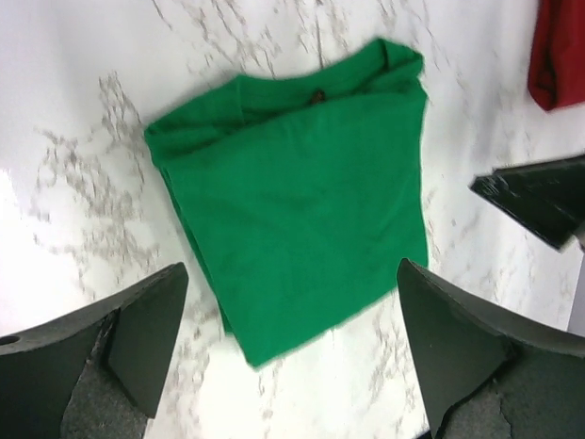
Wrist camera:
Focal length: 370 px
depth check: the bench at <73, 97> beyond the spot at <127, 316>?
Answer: Yes.
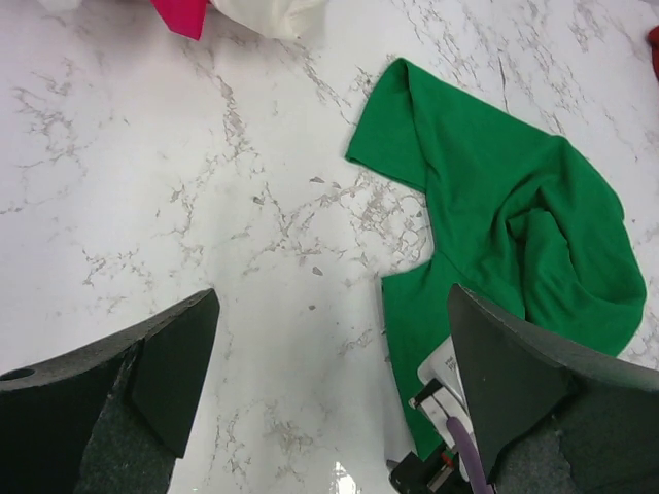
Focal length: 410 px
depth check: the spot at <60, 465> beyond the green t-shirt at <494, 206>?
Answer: No.
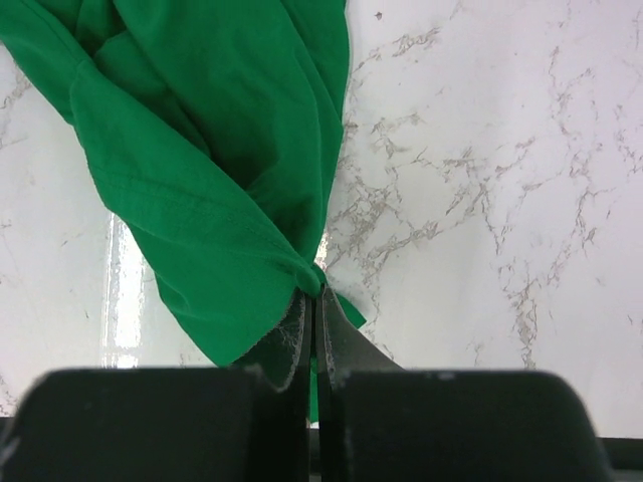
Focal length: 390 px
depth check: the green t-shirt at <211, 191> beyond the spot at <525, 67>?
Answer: No.
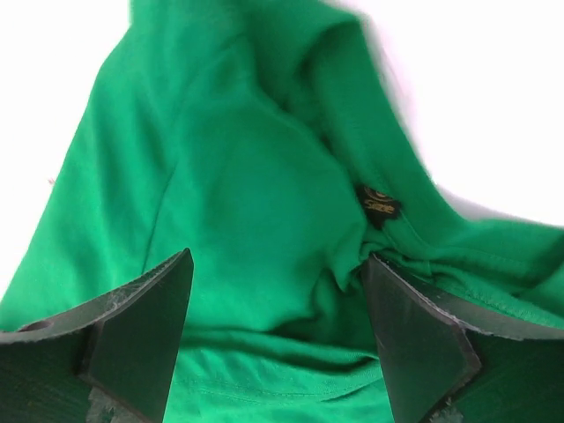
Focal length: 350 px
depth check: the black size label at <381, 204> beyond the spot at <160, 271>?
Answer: Yes.
